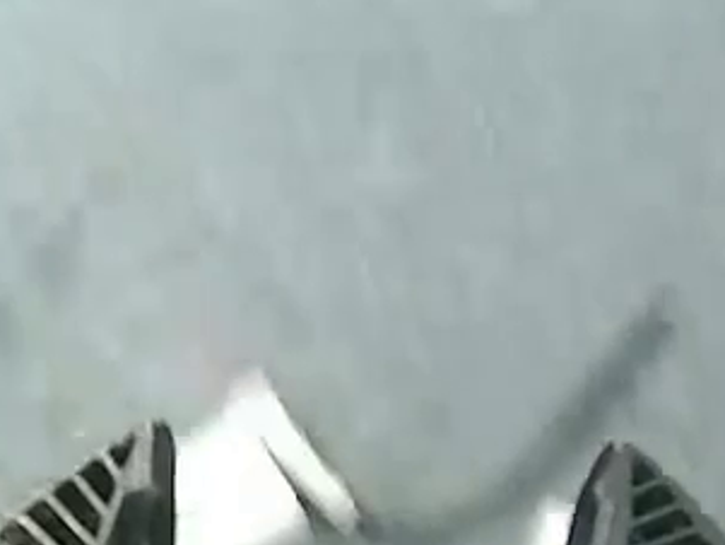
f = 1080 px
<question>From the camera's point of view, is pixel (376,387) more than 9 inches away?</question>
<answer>yes</answer>
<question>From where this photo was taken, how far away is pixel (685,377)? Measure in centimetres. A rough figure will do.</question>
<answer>32</answer>
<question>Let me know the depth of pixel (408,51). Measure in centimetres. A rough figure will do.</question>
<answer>38</answer>
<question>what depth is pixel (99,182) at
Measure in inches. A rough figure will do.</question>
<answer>13</answer>
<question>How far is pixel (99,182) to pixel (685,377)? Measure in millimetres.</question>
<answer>183</answer>
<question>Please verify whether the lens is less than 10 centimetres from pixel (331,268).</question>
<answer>no</answer>
